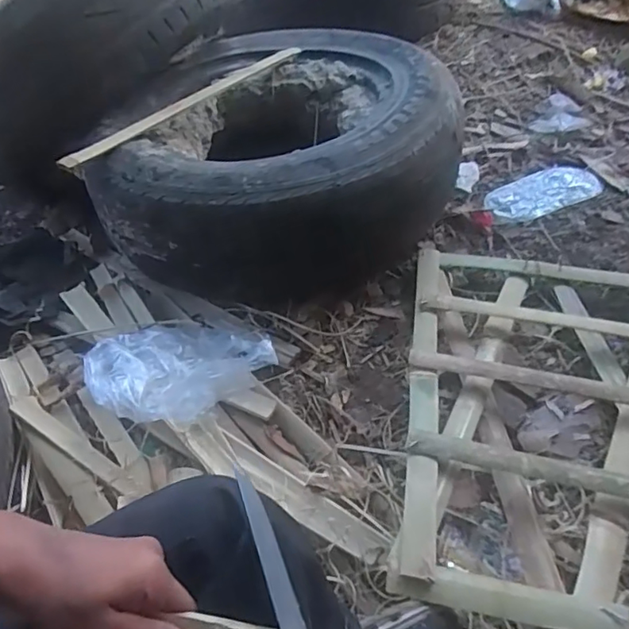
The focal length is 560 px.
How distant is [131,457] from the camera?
62.7 centimetres

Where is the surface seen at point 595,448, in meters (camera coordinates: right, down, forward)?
(0.307, 0.150, 0.643)

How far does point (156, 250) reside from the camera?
74.2cm

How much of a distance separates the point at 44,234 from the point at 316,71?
546mm

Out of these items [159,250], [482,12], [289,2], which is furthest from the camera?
[482,12]

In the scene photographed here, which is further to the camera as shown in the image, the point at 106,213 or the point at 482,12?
the point at 482,12

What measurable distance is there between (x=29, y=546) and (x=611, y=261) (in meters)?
0.851

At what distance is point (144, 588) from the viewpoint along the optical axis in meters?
0.326

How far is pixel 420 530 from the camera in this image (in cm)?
49.1

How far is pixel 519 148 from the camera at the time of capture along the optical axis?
1.041 metres

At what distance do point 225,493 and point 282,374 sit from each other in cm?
33.5

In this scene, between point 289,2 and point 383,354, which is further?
point 289,2

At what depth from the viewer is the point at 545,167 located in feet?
3.295

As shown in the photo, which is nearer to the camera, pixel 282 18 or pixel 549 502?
pixel 549 502

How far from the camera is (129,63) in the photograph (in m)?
0.819

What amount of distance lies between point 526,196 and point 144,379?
0.675m

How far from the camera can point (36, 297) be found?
800 millimetres

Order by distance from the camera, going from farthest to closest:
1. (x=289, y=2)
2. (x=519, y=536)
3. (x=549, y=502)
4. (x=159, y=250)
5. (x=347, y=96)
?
(x=289, y=2)
(x=347, y=96)
(x=159, y=250)
(x=549, y=502)
(x=519, y=536)

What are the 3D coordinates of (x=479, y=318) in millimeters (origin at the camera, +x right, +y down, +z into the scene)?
(215, 8, 763)

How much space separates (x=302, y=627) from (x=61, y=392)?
1.605 ft

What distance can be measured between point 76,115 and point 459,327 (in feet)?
2.216

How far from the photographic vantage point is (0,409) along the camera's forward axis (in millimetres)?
606

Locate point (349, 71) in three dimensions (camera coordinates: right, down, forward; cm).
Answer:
(5.3, -40.5, 95.4)
